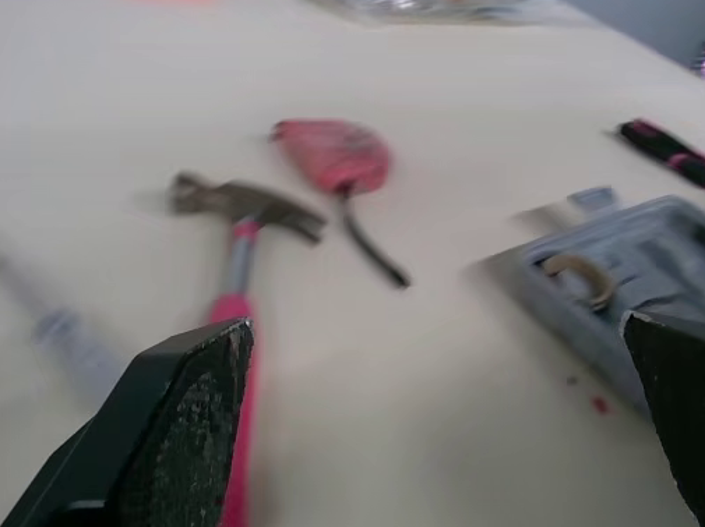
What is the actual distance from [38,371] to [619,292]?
260 mm

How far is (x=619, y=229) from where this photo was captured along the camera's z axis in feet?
1.074

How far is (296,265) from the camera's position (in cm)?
25.3

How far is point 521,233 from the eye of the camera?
0.320m

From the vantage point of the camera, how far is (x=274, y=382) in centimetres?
20.0

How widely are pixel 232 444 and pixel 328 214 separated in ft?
0.674

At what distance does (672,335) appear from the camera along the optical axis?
0.085 meters

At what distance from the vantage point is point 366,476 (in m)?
0.179

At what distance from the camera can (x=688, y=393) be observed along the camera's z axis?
7.9 cm

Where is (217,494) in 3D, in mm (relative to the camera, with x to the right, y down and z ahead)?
(-20, 35, 83)

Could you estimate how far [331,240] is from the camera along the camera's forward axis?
0.897ft

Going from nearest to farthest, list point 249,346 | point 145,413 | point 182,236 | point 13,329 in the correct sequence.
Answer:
point 145,413, point 249,346, point 13,329, point 182,236

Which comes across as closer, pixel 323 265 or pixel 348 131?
pixel 323 265

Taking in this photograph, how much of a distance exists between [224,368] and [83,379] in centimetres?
11.4

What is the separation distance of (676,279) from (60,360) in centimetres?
30.8

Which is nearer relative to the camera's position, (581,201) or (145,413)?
(145,413)

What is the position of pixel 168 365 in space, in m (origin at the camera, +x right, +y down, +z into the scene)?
(-0.024, 0.014, 0.074)

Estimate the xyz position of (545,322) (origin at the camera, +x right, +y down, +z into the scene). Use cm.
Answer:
(9.4, 2.9, 26.2)

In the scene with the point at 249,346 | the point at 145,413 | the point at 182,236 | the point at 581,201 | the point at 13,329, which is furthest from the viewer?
the point at 581,201

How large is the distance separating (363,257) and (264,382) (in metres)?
0.092

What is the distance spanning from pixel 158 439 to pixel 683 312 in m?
0.293

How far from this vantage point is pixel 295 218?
0.891 feet
